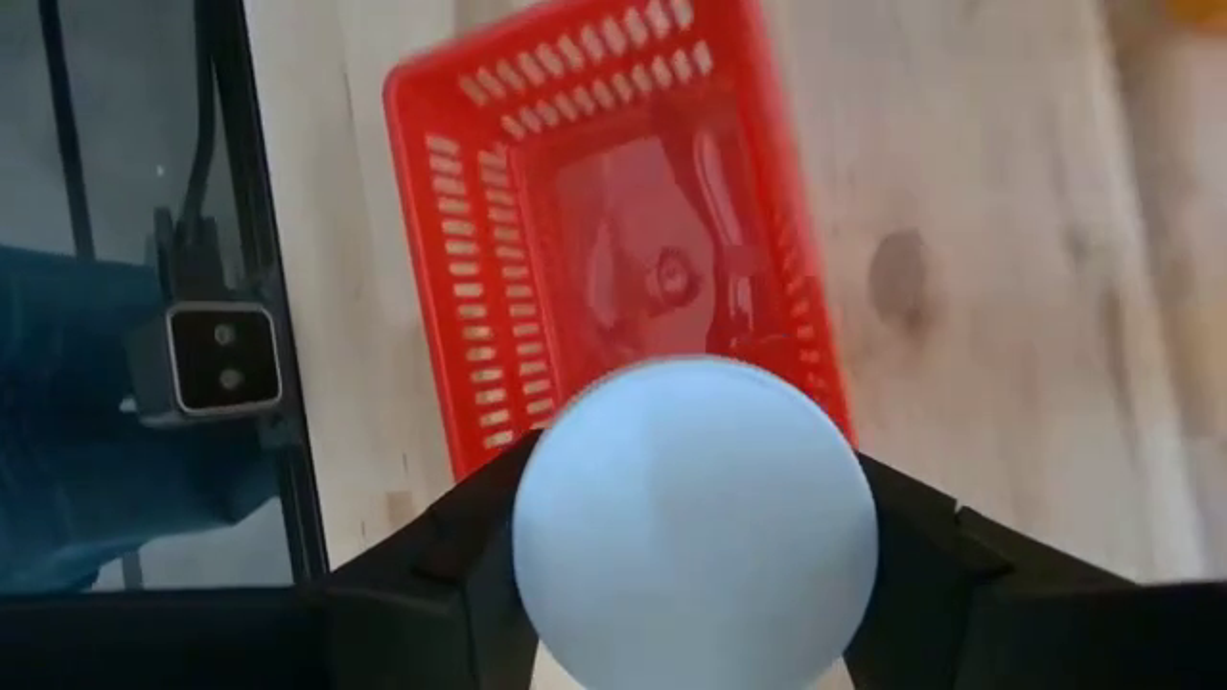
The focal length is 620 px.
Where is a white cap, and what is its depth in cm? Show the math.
Position in the image: (696, 524)
Opposite edges: (514, 524), (875, 524)
Size in pixels = 875 − 514 = 361 px
Actual size ≈ 4.4 cm
Depth = focal length × actual size / size in pixels = 620 × 4.4 / 361 = 7.6 cm
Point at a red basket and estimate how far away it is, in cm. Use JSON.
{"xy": [606, 217], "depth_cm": 22.2}
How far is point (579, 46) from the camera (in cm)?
17.6
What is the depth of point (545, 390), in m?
0.22
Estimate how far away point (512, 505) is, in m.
0.08
